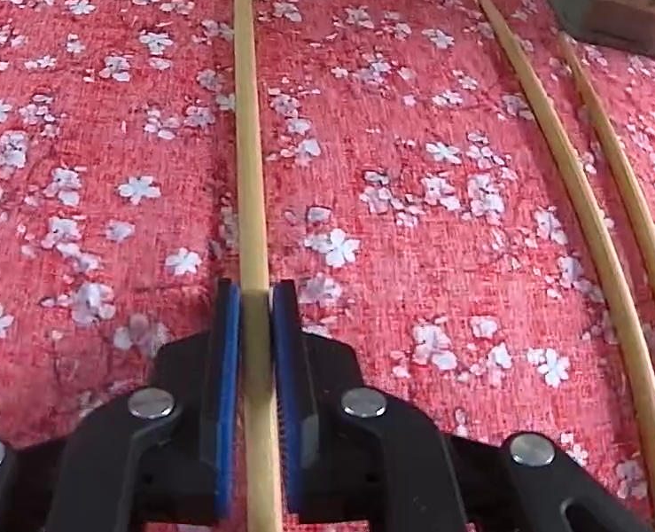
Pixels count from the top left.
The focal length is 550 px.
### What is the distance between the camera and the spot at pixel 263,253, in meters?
0.137 meters

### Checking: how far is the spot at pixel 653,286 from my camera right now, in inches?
6.1 inches

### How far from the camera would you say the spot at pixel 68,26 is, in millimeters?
171 millimeters

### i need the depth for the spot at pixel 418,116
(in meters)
0.176 meters

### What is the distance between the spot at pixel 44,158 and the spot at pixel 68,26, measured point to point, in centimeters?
6.6 centimeters

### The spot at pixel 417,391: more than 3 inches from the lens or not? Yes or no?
yes

